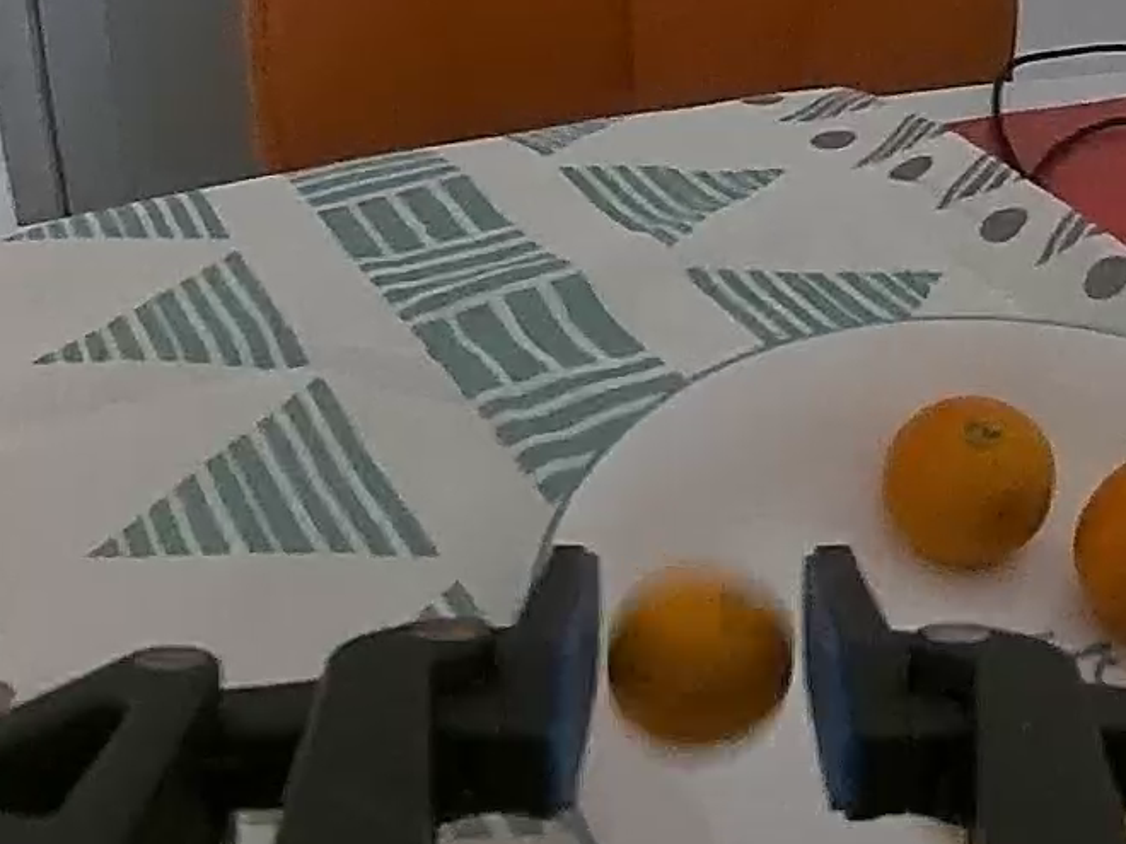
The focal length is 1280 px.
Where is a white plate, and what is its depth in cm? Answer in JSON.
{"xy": [753, 473], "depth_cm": 26.7}
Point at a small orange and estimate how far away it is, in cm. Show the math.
Pixel: (971, 464)
Edge pixels: (968, 396), (968, 568)
Apparent size = 568 − 396 = 172 px
Real size ≈ 3.8 cm
Depth = focal length × real size ÷ apparent size = 1280 × 3.8 ÷ 172 = 28.3 cm
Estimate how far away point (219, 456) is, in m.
0.295
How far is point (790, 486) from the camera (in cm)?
27.1
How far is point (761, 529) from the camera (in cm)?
26.2
